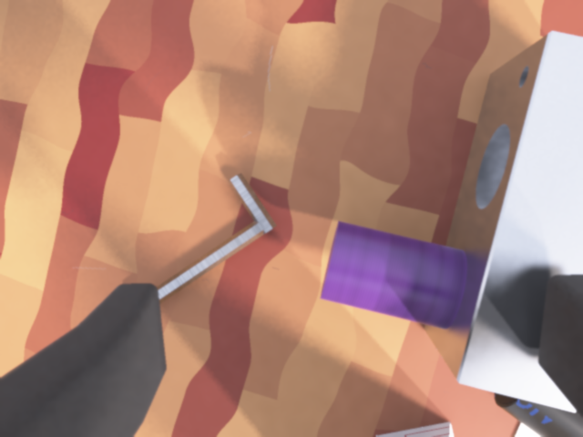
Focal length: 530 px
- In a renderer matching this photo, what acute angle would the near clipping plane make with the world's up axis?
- around 84 degrees
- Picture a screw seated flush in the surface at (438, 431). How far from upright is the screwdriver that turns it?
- around 90 degrees
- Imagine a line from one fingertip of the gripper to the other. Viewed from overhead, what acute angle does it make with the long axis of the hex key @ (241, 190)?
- around 33 degrees
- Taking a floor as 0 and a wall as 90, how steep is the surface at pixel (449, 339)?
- around 90 degrees
